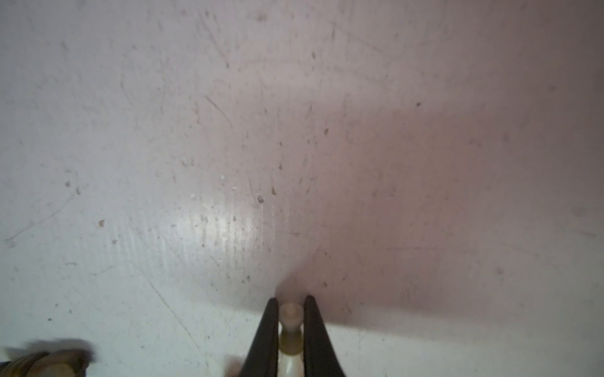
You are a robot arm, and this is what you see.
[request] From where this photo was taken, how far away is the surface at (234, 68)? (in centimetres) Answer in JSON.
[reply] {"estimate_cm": 7.2}
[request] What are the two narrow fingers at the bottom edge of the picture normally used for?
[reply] Grasping and holding objects
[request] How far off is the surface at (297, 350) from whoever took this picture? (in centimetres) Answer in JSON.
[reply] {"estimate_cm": 8.6}
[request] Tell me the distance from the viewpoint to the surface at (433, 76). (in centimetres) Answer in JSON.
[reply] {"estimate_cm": 6.9}
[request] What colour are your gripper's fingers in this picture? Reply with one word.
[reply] Black
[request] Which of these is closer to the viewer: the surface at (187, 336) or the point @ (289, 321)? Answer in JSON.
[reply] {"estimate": "point @ (289, 321)"}
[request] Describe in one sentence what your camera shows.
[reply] A pale, scratched and speckled surface fills most of the view, with two gripper fingers around a small round-topped object at the bottom edge and part of another object in the lower left corner.
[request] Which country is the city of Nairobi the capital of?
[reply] Kenya
